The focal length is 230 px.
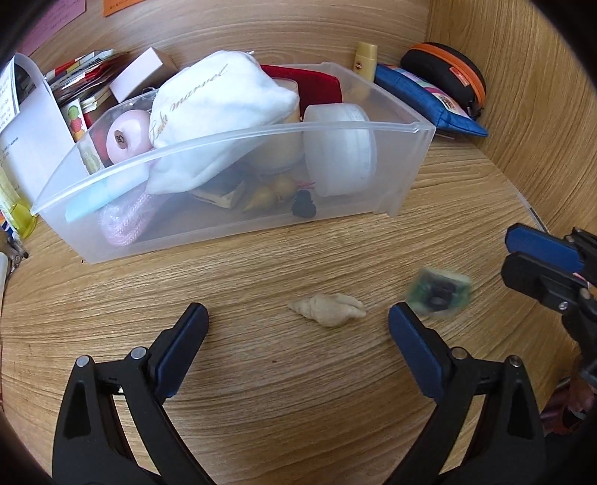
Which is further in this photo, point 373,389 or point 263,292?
point 263,292

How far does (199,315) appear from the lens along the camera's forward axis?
0.328 feet

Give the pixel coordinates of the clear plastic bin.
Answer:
(238,214)

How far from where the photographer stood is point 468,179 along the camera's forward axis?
0.207 m

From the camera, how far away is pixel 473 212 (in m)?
0.175

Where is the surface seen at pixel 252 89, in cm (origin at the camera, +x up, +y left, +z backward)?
(7.6, 2.3, -9.5)

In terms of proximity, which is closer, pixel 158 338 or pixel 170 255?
pixel 158 338

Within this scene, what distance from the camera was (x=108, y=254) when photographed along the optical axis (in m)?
0.128

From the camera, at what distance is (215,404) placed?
89 millimetres

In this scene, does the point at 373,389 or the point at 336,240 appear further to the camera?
the point at 336,240

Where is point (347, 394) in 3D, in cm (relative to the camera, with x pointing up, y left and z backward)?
(-7.7, -2.4, -9.5)

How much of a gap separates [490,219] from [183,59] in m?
0.431

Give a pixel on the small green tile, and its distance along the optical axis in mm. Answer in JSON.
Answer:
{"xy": [440, 294], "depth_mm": 121}

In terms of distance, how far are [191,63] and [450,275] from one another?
1.281 ft

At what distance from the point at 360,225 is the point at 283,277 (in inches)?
2.65

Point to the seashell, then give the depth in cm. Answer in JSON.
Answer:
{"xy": [328, 308], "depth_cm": 10.9}

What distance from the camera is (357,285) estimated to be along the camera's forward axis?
0.432 ft

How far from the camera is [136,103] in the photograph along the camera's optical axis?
0.539 ft

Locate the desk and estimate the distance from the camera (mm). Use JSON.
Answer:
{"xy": [261, 373], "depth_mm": 101}

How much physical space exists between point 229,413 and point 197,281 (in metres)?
0.080

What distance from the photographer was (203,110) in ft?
0.329
